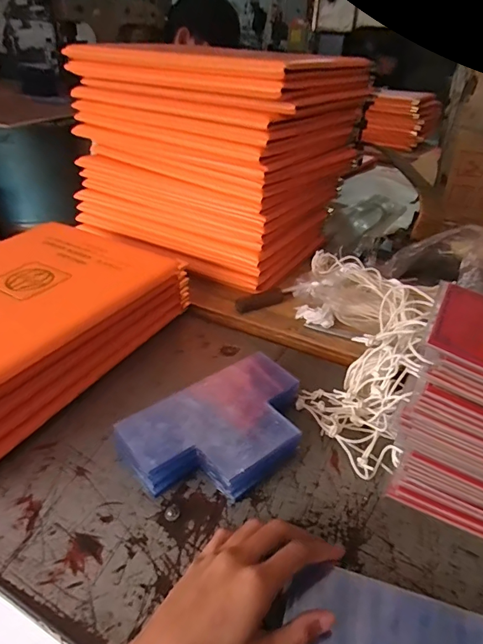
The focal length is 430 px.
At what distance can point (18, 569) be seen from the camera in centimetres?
30.9

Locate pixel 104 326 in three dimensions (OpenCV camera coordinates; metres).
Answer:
(-0.143, 0.004, 0.448)

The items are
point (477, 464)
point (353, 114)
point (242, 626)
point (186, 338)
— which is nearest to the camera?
point (242, 626)

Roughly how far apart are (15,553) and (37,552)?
0.051 feet

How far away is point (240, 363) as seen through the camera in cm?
45.3

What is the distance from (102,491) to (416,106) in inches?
55.69

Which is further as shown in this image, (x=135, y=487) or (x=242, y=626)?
(x=135, y=487)

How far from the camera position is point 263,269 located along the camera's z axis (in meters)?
0.588

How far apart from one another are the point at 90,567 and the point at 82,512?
4.5cm

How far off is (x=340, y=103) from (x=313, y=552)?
50.1 cm

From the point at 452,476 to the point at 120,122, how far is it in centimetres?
61.1

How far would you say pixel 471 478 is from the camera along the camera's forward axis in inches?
12.82

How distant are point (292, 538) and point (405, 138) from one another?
4.572 feet

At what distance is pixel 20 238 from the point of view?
575 millimetres

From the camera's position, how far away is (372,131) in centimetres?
136.8

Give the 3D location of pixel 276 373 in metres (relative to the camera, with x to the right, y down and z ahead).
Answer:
(0.035, 0.052, 0.441)

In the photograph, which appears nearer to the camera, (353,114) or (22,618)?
(353,114)

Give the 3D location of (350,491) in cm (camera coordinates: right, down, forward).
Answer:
(9.3, 14.5, 36.7)

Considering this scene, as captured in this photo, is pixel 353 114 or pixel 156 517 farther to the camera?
pixel 353 114

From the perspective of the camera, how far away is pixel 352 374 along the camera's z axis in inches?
17.60

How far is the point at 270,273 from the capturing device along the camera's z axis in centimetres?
61.0

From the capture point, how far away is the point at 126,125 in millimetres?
631

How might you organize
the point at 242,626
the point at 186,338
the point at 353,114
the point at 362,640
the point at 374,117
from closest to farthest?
the point at 242,626 < the point at 362,640 < the point at 186,338 < the point at 353,114 < the point at 374,117
